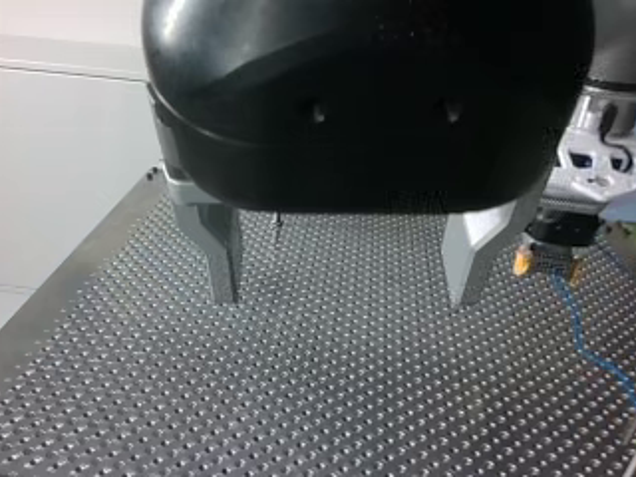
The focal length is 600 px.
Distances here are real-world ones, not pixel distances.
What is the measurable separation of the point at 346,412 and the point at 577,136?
1.100 ft

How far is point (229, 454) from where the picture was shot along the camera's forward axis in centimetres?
52.8

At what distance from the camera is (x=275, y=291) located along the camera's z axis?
2.498 feet

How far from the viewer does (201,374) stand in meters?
0.61

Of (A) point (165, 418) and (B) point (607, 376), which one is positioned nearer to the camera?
(A) point (165, 418)

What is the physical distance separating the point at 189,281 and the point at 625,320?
55.4 cm

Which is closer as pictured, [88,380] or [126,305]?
[88,380]

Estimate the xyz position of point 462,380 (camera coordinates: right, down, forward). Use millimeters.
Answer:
(154, 152, 645)

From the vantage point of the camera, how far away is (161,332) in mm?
668

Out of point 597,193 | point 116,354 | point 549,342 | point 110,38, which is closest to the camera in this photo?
point 597,193

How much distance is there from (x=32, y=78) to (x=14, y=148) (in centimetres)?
20.5

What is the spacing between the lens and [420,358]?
2.199 ft

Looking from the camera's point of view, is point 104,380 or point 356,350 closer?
point 104,380

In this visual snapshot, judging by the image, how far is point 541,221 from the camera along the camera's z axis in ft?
2.03

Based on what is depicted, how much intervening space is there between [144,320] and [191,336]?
63 mm

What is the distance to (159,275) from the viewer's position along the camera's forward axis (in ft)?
2.53

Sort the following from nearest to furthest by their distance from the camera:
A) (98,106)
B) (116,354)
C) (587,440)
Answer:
(587,440)
(116,354)
(98,106)

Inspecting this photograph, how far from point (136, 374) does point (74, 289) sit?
18.0 centimetres

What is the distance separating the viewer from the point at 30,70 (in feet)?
4.90

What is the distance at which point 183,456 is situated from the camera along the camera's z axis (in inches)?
20.50

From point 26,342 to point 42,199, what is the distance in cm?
114.2

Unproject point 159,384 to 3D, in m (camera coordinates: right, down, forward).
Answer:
(-0.158, 0.146, 0.596)

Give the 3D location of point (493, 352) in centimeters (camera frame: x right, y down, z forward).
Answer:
(20.0, 13.1, 69.2)
